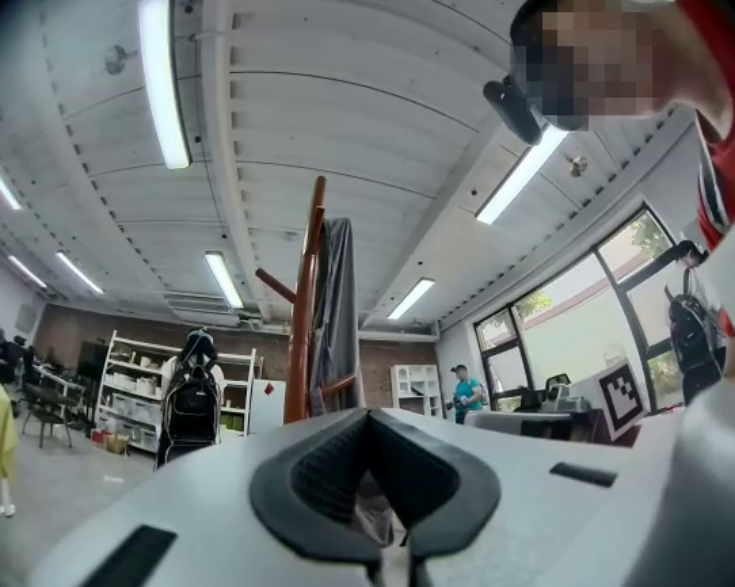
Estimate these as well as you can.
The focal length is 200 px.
brown coat stand in frame ... Yes.
distance from the surface at (471, 246) to the surface at (501, 328) (meters) ... 1.98
